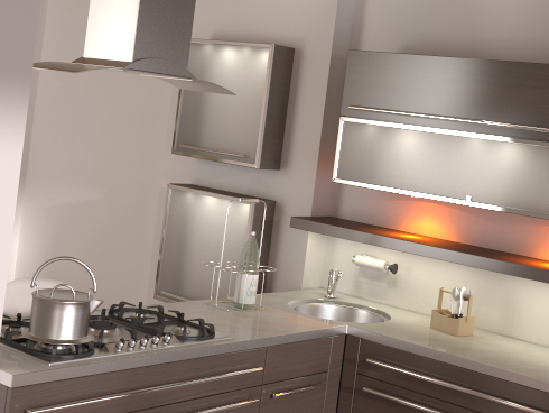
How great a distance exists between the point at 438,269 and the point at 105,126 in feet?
7.90

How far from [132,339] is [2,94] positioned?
3.08 feet

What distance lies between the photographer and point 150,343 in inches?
132

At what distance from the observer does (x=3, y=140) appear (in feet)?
9.23

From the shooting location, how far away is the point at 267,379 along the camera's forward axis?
3747 millimetres

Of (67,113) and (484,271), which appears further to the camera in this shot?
(67,113)

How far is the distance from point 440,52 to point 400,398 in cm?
156

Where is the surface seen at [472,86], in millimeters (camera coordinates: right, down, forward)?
(804, -484, 3985)

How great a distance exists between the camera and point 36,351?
122 inches

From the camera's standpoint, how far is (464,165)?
13.2ft

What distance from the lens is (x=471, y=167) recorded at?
3996 mm

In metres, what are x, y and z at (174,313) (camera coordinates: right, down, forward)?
(-0.39, 0.41, 3.93)

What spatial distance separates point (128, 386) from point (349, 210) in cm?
184

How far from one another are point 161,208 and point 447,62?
1975mm

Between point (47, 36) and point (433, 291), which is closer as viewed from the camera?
point (433, 291)

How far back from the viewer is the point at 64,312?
3.10 metres

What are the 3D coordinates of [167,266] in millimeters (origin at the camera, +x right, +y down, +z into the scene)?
(-542, 301, 5135)

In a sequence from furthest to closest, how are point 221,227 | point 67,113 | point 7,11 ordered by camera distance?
point 67,113 → point 221,227 → point 7,11

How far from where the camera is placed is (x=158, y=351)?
3323mm

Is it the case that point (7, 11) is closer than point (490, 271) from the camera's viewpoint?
Yes

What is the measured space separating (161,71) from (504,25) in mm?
1696

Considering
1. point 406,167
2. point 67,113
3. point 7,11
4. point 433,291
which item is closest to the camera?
point 7,11

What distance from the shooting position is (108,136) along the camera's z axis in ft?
19.4
